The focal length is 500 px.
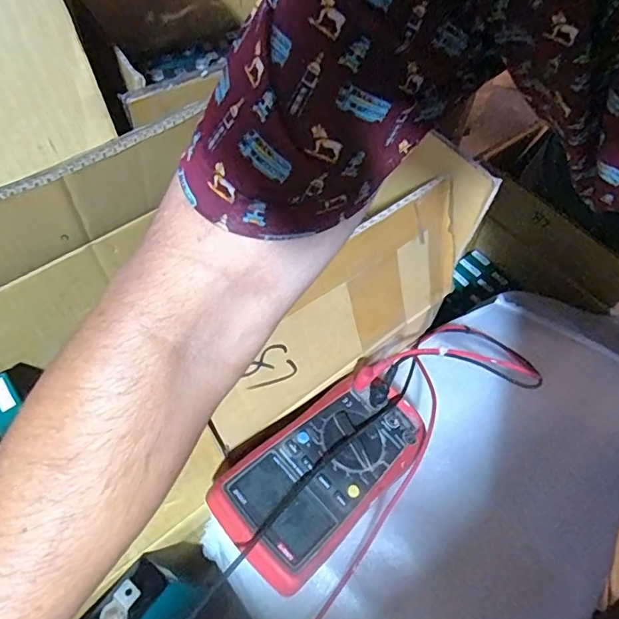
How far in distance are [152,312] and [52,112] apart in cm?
24.0

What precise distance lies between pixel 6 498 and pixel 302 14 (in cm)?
23.0

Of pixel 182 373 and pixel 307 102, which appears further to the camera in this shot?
pixel 182 373

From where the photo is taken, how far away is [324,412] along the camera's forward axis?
0.387 metres

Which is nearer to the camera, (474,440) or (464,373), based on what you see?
(474,440)

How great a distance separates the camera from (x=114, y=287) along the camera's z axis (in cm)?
22.7

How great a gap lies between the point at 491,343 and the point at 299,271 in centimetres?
37.2

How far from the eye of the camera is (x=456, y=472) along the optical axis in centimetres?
41.7

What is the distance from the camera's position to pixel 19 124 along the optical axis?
1.183 ft

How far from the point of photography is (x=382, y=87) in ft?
0.667

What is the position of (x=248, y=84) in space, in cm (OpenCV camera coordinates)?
(-2.5, -9.1, 20.5)

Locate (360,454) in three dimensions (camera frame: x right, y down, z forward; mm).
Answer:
(37, 106, 370)

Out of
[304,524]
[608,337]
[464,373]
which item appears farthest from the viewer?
[608,337]

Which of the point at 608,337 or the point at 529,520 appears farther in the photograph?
the point at 608,337

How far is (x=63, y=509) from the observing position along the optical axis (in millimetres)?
213

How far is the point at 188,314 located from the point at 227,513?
16.6 cm

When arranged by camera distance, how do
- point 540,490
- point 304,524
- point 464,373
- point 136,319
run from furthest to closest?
point 464,373
point 540,490
point 304,524
point 136,319

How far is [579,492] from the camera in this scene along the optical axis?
1.389 ft

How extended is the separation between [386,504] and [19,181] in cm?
35.7

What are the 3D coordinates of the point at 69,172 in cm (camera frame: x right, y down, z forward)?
(-17.8, -10.2, 37.5)

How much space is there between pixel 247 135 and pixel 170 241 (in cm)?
5.6

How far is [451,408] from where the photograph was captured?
0.467 meters

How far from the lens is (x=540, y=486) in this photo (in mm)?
422
